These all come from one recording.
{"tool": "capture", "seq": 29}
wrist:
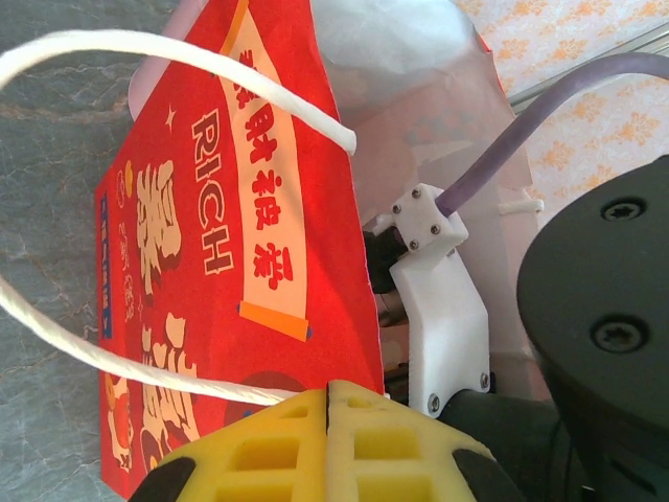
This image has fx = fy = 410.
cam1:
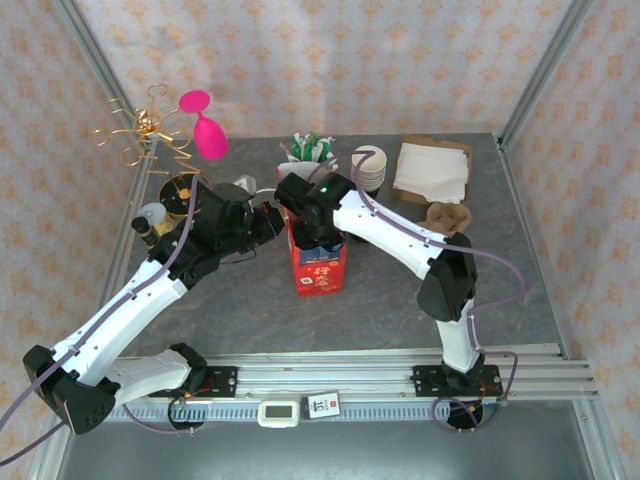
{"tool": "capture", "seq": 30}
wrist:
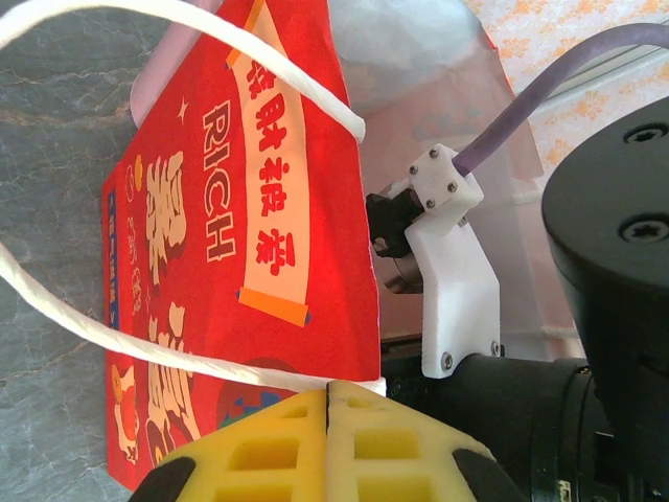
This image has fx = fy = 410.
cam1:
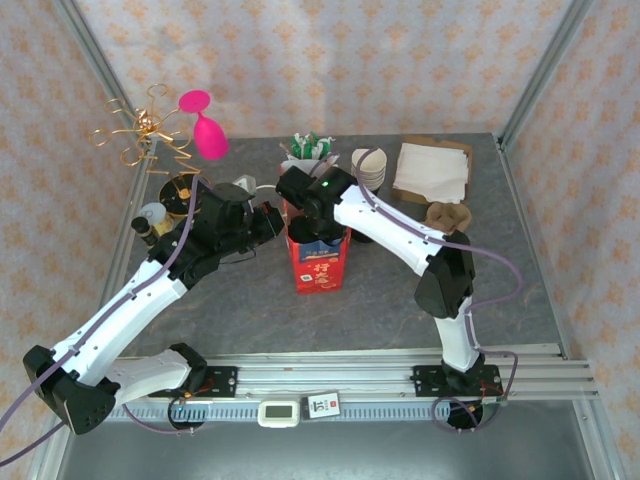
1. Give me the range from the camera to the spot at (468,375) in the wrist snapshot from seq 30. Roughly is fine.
139 mm from the camera.
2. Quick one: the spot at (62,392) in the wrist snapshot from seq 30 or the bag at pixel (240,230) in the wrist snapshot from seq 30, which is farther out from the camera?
The spot at (62,392) in the wrist snapshot from seq 30 is further away.
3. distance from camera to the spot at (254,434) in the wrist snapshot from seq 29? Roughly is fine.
Looks like 71 mm.
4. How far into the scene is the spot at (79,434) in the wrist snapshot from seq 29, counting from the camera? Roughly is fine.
277 mm from the camera.
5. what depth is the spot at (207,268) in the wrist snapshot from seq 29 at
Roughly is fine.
About 173 mm from the camera.
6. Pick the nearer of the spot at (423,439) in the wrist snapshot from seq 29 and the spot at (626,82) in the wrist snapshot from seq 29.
The spot at (423,439) in the wrist snapshot from seq 29 is nearer the lens.
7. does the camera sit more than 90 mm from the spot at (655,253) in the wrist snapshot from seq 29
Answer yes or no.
no
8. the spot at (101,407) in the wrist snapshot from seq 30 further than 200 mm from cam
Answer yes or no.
yes
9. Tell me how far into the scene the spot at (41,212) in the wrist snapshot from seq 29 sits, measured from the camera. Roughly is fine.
Somewhere near 286 mm.
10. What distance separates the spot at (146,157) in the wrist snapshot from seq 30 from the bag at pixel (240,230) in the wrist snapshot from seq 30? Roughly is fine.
About 120 mm apart.
